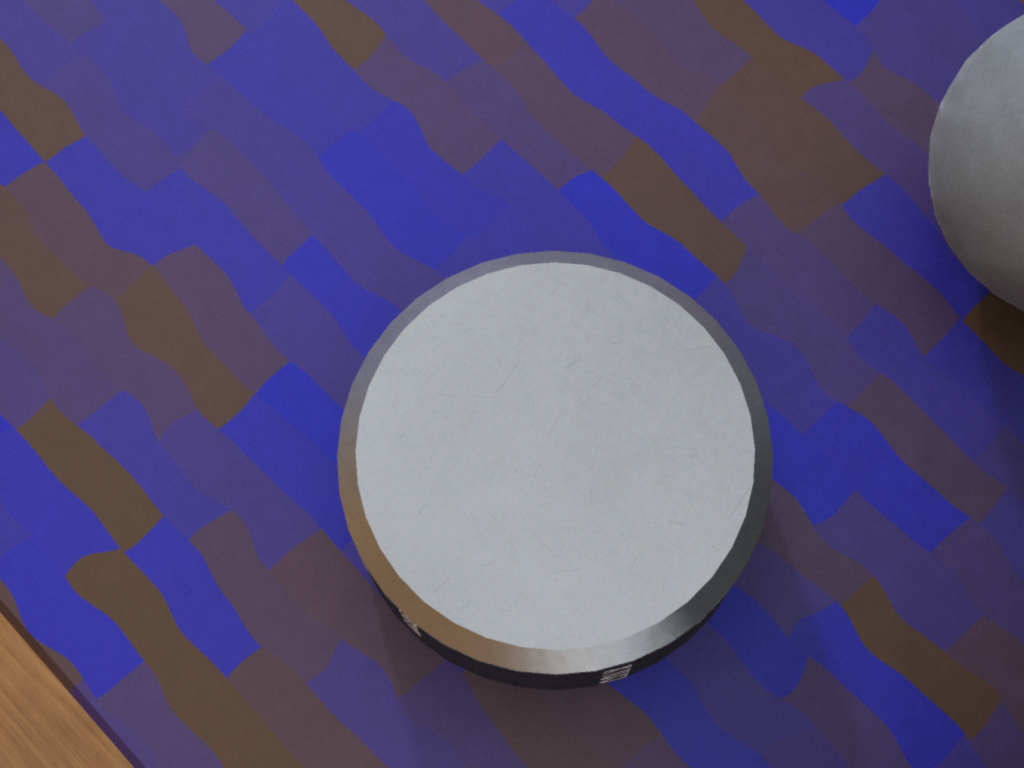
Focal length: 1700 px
Q: 70 cm — is the surface at column 449, row 384 closer than that to the camera?
[A] No
[B] Yes
A: [B] Yes
Q: How far away from the viewer does the surface at column 358, row 382 sit?
[A] 9.0 cm
[B] 17.3 cm
[C] 33.5 cm
[D] 4.6 cm
A: [C] 33.5 cm
Q: Depth reading at the can at column 554, row 468?
[A] 56.3 cm
[B] 32.7 cm
A: [B] 32.7 cm
Q: So how far is the surface at column 449, row 384 from the can at column 554, row 468?
[A] 0.8 cm
[B] 1.5 cm
[C] 2.6 cm
A: [C] 2.6 cm
Q: Depth check: is the surface at column 190, row 35 in front of the surface at column 589, row 571 from the camera's point of view?
[A] No
[B] Yes
A: [A] No
Q: distance camera the surface at column 549, row 731
[A] 34.7 cm
[B] 21.8 cm
A: [A] 34.7 cm
Q: Report the depth value at the surface at column 600, row 573.
[A] 88.1 cm
[B] 53.2 cm
[C] 19.4 cm
[D] 32.1 cm
A: [D] 32.1 cm
Q: Camera distance of the surface at column 199, row 163?
[A] 38.4 cm
[B] 14.2 cm
[C] 8.6 cm
[D] 23.4 cm
A: [A] 38.4 cm
